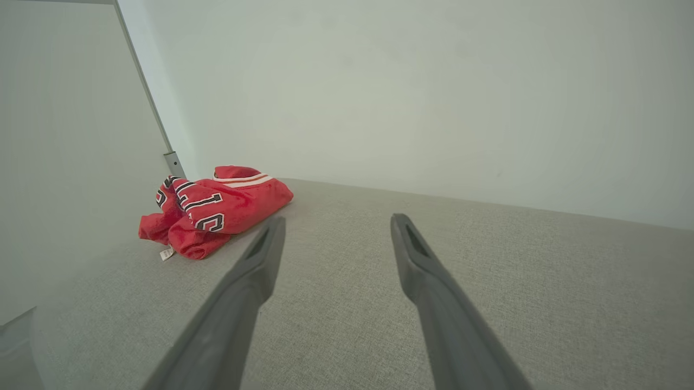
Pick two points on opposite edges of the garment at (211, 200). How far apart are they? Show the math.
Real size ~ 18.0 cm
Edges: (151, 239), (258, 171)
Size in the image = sqrt((258 - 151)**2 + (239 - 171)**2) = 127 px
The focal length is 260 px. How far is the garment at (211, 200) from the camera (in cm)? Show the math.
Distance from the camera = focal length * real size / size in the image = 260 * 18.0 / 127 = 36.9 cm
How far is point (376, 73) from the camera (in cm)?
57.7
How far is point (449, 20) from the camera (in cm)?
46.8
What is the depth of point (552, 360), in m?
0.18
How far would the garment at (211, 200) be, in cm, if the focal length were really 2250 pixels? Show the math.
Distance from the camera = focal length * real size / size in the image = 2250 * 18.0 / 127 = 318.9 cm
